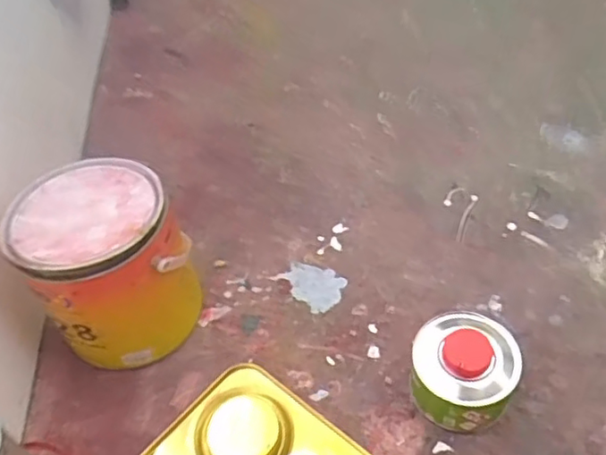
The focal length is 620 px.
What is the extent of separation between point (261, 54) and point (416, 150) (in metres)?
0.358

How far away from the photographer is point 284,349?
0.688m

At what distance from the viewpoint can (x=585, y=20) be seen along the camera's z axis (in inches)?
42.72

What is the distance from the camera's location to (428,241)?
76.8 cm

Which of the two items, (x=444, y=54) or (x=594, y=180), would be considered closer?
(x=594, y=180)

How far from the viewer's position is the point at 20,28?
0.854 metres

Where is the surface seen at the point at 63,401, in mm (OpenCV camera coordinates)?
(-258, 187, 667)

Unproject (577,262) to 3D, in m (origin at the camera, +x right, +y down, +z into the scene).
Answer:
(0.324, 0.041, 0.725)

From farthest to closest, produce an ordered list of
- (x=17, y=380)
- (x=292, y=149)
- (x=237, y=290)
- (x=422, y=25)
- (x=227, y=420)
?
(x=422, y=25)
(x=292, y=149)
(x=237, y=290)
(x=17, y=380)
(x=227, y=420)

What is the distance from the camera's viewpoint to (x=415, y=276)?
730 millimetres

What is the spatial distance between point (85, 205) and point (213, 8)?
70.9 cm

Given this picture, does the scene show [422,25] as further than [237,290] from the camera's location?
Yes

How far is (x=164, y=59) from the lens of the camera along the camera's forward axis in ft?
3.621

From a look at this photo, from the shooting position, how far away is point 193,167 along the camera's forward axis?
90.6 cm

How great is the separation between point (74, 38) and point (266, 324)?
0.564 meters

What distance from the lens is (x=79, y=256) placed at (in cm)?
57.2

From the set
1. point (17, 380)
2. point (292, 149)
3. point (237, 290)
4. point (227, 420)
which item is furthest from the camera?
point (292, 149)

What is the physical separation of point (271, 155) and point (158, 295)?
1.107ft

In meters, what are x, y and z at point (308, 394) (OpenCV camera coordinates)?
(0.006, 0.175, 0.645)

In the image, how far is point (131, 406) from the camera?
2.175 ft

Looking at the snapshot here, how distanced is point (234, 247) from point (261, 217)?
61 millimetres

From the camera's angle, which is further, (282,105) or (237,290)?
(282,105)

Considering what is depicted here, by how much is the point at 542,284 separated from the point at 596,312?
0.067m
